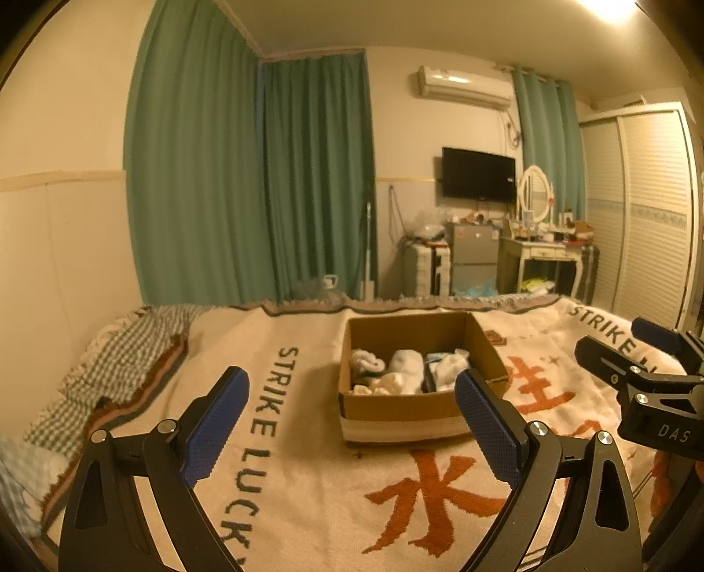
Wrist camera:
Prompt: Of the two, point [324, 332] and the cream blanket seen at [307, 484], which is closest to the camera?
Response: cream blanket seen at [307, 484]

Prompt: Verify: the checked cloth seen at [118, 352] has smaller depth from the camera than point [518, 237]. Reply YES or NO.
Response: YES

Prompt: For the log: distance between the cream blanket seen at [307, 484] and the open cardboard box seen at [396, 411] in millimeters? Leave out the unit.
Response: 149

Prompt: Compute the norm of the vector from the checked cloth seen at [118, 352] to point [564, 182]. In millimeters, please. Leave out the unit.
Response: 3189

